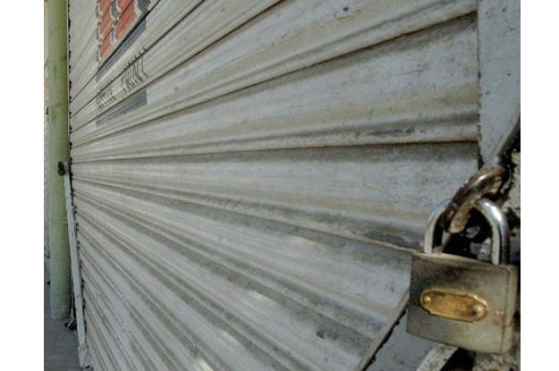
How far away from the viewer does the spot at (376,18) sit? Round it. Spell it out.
Fifty-three centimetres
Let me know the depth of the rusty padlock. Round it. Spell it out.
Thirty-six centimetres
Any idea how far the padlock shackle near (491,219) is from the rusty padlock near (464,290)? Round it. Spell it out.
Four centimetres
